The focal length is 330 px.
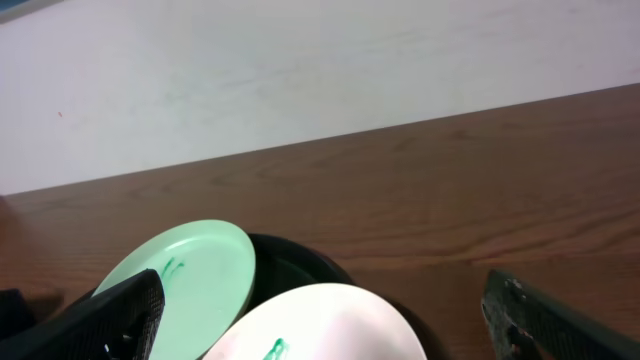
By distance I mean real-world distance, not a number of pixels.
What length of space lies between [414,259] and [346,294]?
0.322 feet

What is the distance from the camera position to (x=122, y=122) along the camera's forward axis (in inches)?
26.80

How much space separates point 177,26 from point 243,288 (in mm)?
474

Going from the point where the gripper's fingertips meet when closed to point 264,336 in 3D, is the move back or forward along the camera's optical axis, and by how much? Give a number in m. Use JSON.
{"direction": "forward", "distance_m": 0.173}

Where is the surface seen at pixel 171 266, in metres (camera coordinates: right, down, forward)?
(-0.168, 0.102, 0.374)

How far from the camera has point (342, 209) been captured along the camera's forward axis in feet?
1.382

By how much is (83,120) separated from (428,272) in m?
0.755

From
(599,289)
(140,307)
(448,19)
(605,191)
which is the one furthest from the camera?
(448,19)

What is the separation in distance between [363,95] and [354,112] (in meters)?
0.035

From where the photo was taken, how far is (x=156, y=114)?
0.658 m

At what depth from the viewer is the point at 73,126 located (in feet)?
2.317

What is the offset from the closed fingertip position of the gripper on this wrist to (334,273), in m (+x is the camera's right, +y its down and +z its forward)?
(0.017, 0.056, 0.216)

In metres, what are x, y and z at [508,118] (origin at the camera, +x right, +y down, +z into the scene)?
(0.305, -0.096, 0.513)

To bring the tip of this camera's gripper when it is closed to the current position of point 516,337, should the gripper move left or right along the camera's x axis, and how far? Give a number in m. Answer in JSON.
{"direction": "right", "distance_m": 0.051}

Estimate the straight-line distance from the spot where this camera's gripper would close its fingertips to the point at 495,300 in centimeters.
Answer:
5.0

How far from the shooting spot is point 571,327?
0.207ft

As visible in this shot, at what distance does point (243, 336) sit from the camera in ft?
0.880

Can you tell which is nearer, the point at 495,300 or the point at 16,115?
the point at 495,300

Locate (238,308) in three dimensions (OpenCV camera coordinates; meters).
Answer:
(-0.070, 0.115, 0.286)

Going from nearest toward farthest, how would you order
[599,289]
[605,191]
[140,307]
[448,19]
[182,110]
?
1. [140,307]
2. [599,289]
3. [605,191]
4. [448,19]
5. [182,110]

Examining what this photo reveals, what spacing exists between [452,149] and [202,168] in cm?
47.0

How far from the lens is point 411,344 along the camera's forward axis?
203mm

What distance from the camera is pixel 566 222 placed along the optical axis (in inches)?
12.15

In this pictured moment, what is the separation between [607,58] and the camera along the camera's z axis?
1.616ft

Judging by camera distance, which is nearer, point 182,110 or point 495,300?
point 495,300

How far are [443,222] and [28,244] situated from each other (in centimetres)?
69.1

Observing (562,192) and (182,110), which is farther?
(182,110)
